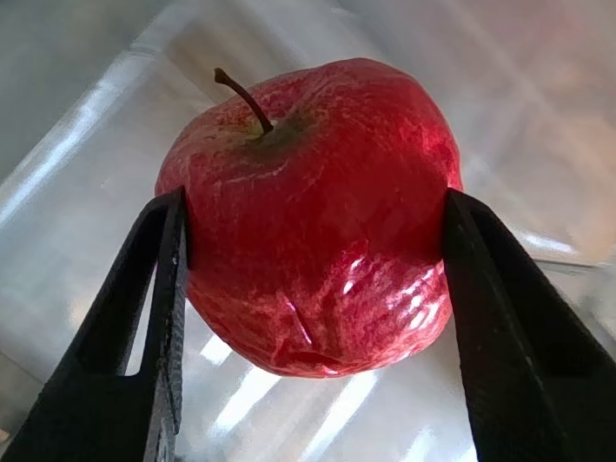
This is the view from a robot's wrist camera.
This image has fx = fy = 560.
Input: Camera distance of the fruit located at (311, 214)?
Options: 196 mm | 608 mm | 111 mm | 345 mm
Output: 111 mm
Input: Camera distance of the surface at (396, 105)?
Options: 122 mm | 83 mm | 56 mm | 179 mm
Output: 122 mm
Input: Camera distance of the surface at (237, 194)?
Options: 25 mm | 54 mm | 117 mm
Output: 117 mm
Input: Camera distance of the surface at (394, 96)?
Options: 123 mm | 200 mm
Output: 123 mm
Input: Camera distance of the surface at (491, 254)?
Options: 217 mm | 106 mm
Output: 106 mm
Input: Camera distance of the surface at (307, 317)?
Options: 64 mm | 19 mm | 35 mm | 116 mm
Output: 116 mm
